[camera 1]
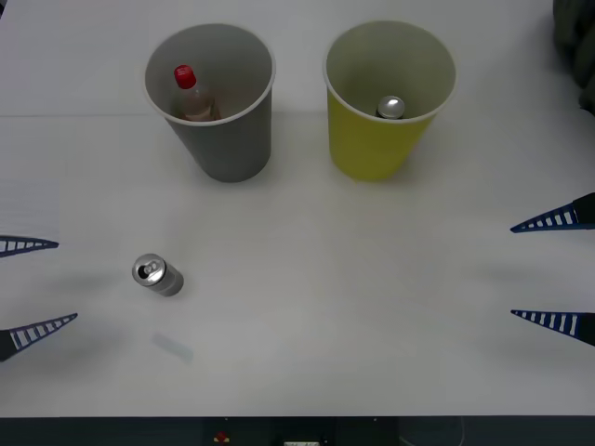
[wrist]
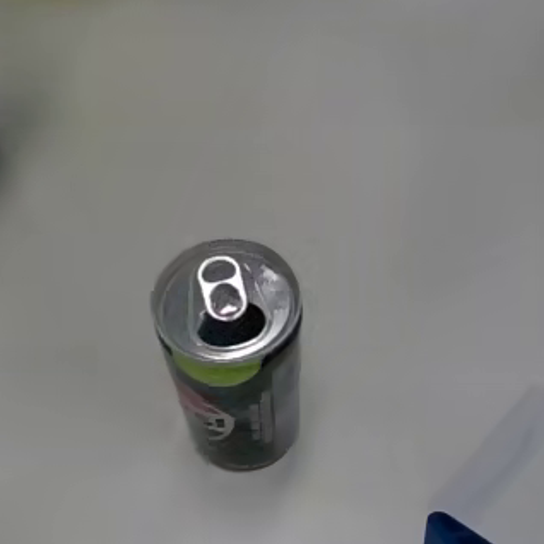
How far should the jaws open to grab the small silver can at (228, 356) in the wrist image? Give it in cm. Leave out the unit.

4.9

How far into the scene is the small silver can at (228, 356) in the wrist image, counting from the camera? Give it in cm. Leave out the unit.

22.2

